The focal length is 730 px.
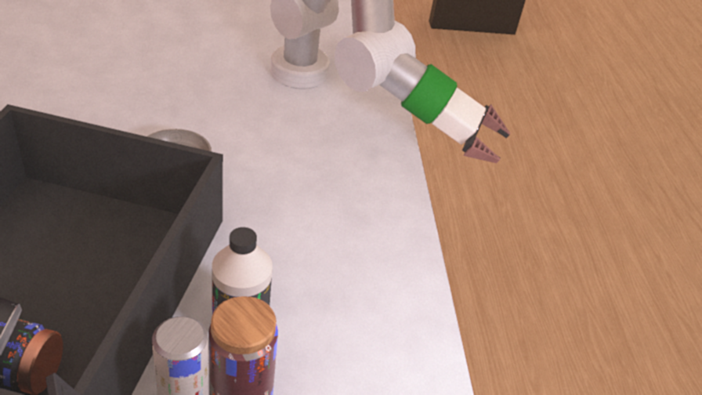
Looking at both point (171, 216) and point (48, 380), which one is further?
point (171, 216)

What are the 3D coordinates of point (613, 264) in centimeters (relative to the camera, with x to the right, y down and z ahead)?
(85.9, 21.9, 238.8)

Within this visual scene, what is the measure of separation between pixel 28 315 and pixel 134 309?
0.648 feet

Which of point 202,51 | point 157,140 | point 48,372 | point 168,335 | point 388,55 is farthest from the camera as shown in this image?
point 202,51

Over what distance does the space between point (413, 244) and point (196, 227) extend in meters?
0.31

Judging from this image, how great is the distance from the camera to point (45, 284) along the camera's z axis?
90.2 centimetres

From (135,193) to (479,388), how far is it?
1259 millimetres

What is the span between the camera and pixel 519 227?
246.8 cm

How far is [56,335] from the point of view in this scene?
0.78 metres

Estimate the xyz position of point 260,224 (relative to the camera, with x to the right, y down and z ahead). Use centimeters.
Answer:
(-12.8, 3.8, 103.0)

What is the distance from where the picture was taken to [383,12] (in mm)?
1024

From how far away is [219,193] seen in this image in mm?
977

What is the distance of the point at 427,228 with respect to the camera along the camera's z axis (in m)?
1.06

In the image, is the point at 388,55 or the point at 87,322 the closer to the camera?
the point at 87,322

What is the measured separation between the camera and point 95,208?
3.315ft

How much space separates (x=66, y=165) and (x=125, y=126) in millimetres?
169

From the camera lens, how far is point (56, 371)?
80.5 cm
